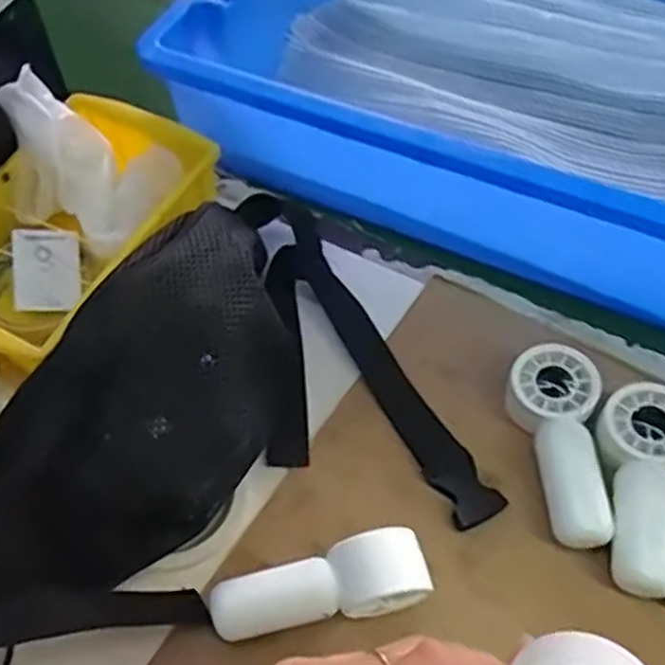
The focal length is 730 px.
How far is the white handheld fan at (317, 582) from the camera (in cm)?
37.8
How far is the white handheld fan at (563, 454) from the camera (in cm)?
41.6
